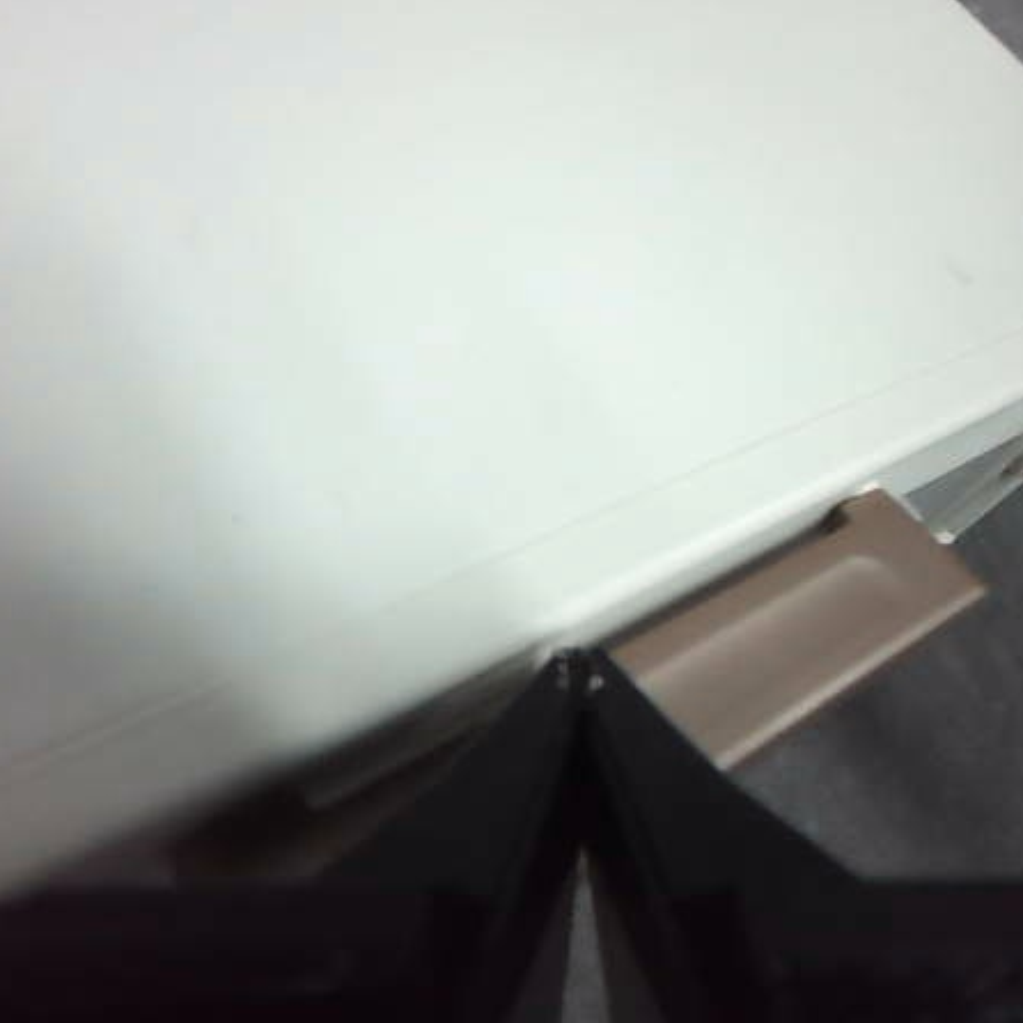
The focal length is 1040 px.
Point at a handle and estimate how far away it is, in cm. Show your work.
Position in the image: (803, 622)
Edge pixels: (760, 566), (842, 691)
Apparent span = sqrt((842 - 760)^2 + (691 - 566)^2) = 149 px
Actual span: about 2.4 cm
Distance = focal length * actual span / apparent span = 1040 * 2.4 / 149 = 16.8 cm
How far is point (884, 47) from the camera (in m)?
0.262
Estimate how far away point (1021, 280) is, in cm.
22.3
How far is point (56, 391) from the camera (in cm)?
14.2
